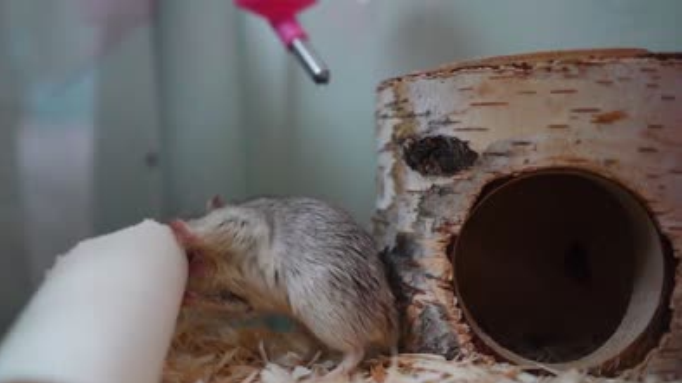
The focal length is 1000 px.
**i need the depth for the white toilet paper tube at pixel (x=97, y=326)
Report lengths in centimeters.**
27.1

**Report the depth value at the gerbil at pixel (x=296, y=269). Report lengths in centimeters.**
34.7

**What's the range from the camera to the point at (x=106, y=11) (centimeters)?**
41.7

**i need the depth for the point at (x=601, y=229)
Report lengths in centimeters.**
41.1

